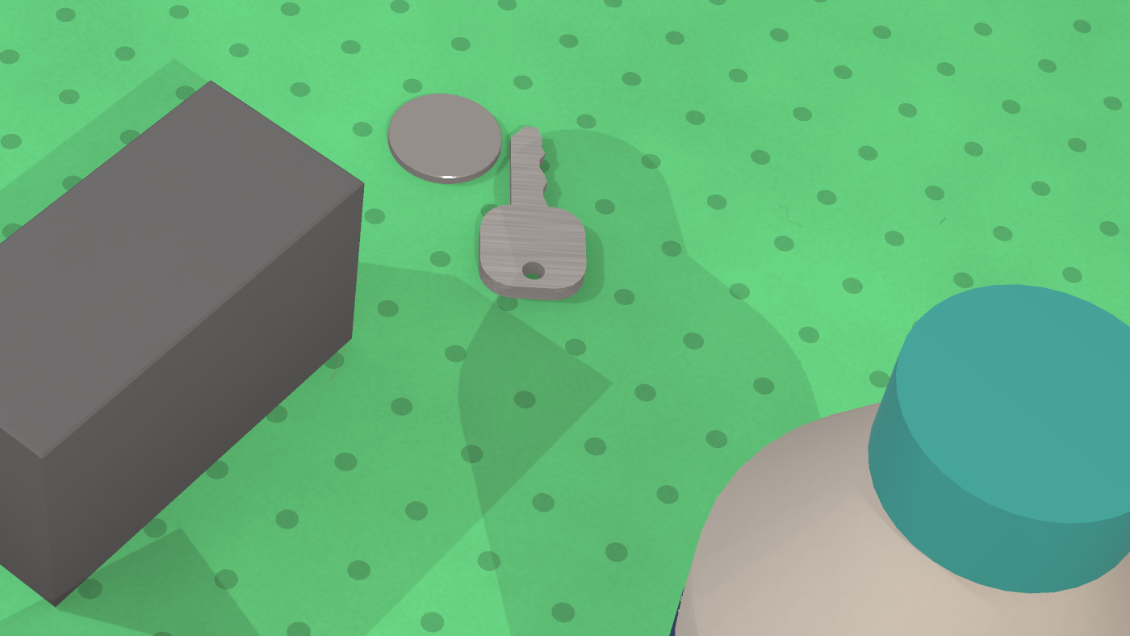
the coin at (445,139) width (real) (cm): 2.1
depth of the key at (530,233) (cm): 42.3
